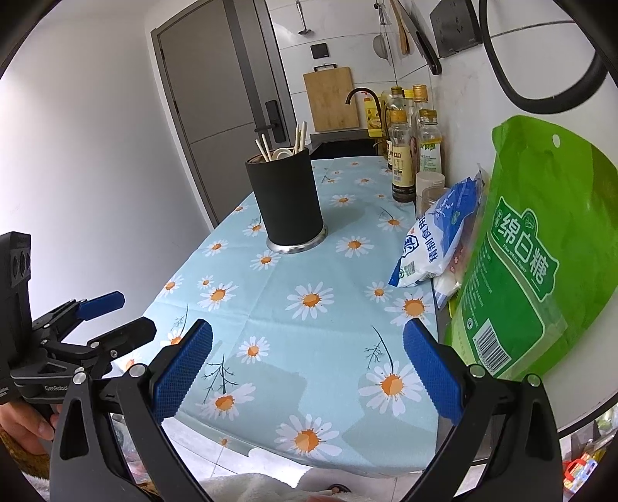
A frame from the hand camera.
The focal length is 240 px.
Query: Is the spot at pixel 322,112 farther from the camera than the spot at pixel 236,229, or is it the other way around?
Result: spot at pixel 322,112
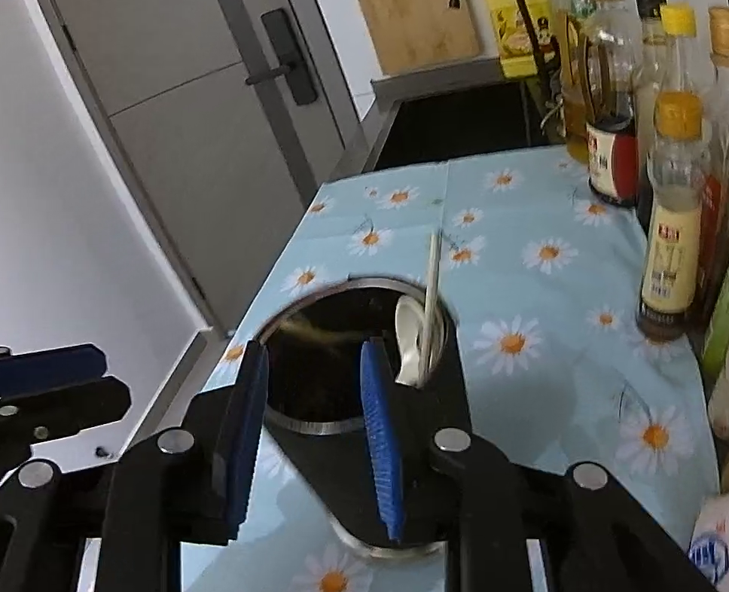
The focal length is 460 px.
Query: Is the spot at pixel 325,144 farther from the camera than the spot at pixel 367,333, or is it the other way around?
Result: spot at pixel 325,144
